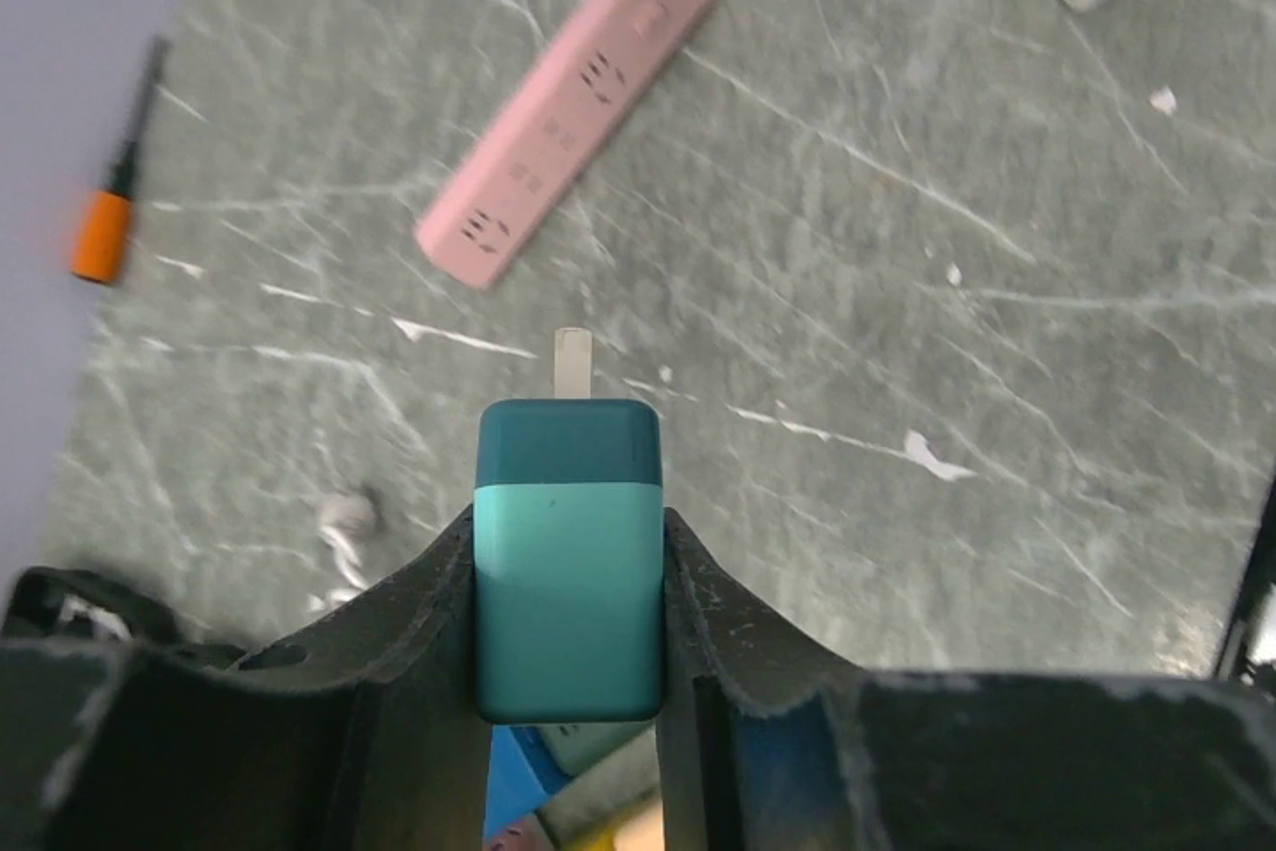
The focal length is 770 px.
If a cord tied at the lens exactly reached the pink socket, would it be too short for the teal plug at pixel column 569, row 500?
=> no
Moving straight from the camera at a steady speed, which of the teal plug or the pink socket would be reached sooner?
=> the teal plug
